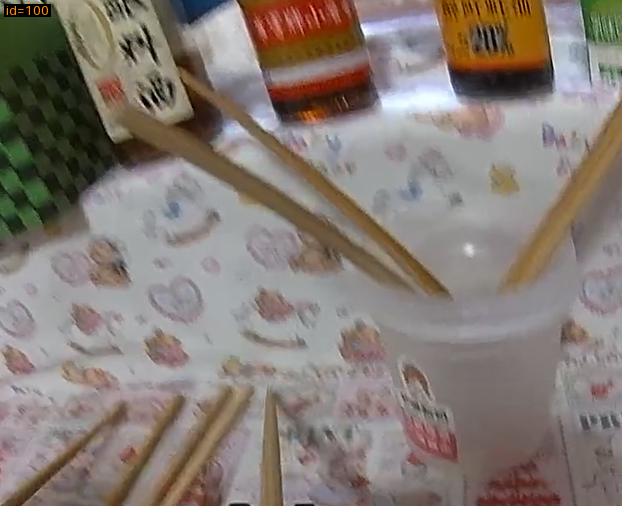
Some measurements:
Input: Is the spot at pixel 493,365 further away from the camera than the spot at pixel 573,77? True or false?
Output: false
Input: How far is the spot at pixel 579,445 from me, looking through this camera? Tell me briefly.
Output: Maybe 0.223 meters.
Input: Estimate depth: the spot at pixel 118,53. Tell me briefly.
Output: That's 0.276 meters.
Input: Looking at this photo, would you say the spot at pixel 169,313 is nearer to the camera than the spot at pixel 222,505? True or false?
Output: false
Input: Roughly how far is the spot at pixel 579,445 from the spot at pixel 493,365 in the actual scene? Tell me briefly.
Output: Best guess: 0.090 meters.
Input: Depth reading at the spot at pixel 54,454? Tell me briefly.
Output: The depth is 0.306 meters.
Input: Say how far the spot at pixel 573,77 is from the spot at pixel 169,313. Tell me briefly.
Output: About 0.297 meters.
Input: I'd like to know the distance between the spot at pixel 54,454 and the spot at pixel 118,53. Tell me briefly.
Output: roughly 0.264 meters
